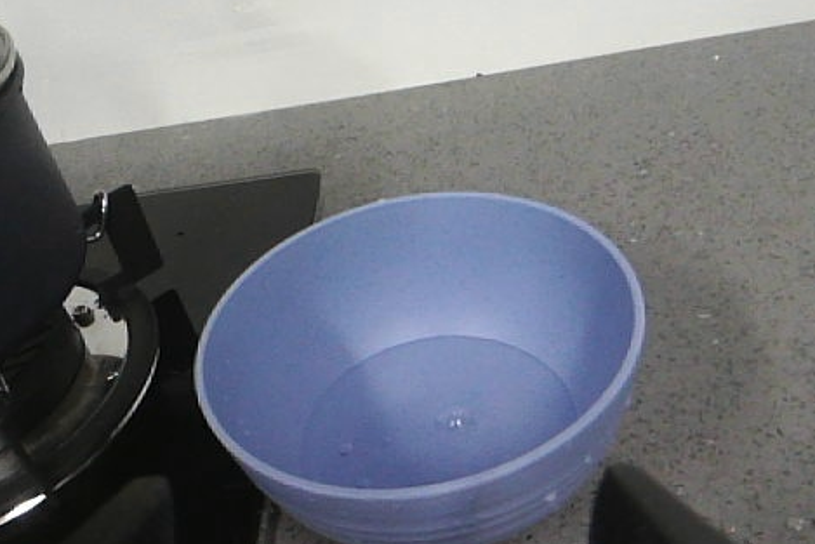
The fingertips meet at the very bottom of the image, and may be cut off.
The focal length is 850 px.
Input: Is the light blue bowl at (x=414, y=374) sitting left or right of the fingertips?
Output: right
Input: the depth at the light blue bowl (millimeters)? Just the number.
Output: 352
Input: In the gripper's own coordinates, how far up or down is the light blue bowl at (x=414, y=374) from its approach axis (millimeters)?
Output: down 81
